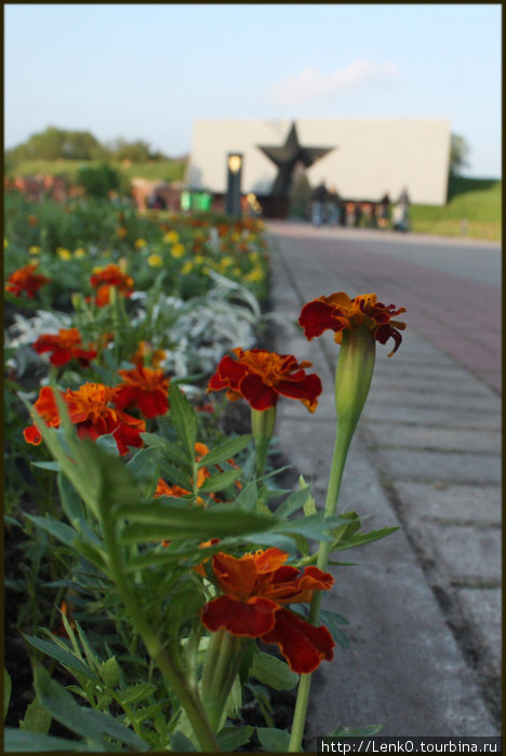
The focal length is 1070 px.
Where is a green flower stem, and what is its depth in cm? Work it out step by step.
Position in the image: (347, 422)
Edge pixels: (292, 750), (360, 328)
Size in pixels = sqrt((360 - 292)^2 + (750 - 328)^2) = 427 px
Real size ≈ 16.2 cm
Depth = focal length * real size / size in pixels = 1070 * 16.2 / 427 = 40.6 cm
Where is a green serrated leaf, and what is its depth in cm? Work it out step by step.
Position in the image: (188, 523)
Edge pixels: (123, 528), (275, 522)
Size in pixels = sqrt((275 - 123)^2 + (528 - 522)^2) = 152 px
Real size ≈ 5.2 cm
Depth = focal length * real size / size in pixels = 1070 * 5.2 / 152 = 36.6 cm
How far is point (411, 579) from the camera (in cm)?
52.2
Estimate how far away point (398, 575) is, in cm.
52.4
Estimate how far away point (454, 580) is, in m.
0.52
